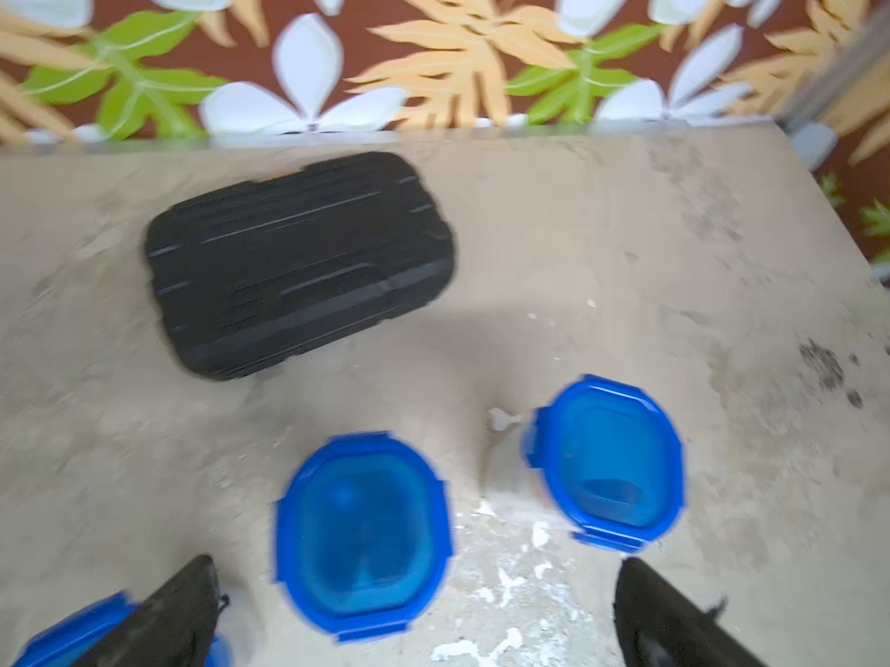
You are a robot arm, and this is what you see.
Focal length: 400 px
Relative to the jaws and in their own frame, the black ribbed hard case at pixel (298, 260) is ninety-four millimetres left, five millimetres up and two hundred fifty-nine millimetres forward.
